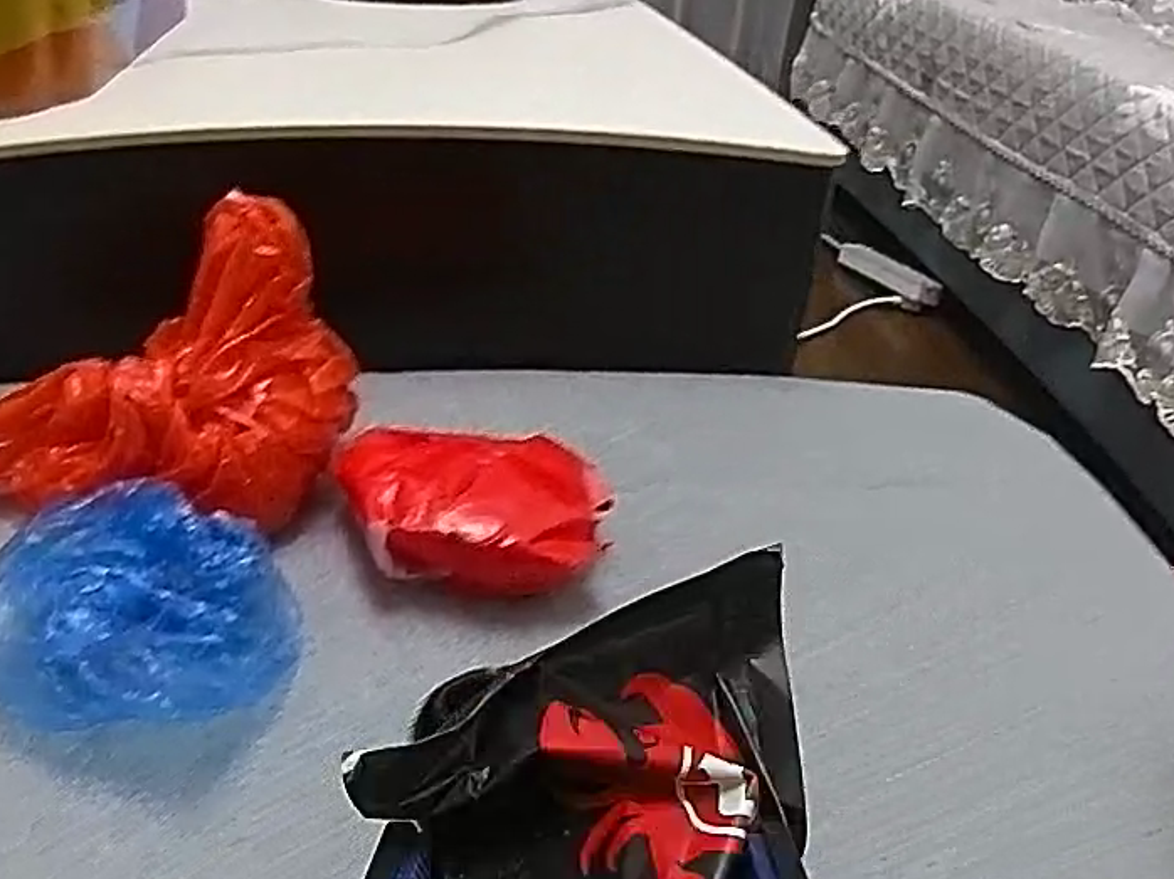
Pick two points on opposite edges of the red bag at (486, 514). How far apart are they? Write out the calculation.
Real span ≈ 7.3 cm
Edges: (344, 507), (603, 521)
Apparent span = √((603 − 344)² + (521 − 507)²) = 259 px
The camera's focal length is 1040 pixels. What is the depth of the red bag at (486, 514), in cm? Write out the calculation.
Distance from the camera = focal length × real span ÷ apparent span = 1040 × 7.3 ÷ 259 = 29.3 cm
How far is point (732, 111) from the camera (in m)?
0.390
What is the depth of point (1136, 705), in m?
0.291
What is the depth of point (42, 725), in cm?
23.4
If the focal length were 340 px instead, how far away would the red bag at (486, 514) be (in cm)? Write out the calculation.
Distance from the camera = focal length × real span ÷ apparent span = 340 × 7.3 ÷ 259 = 9.6 cm
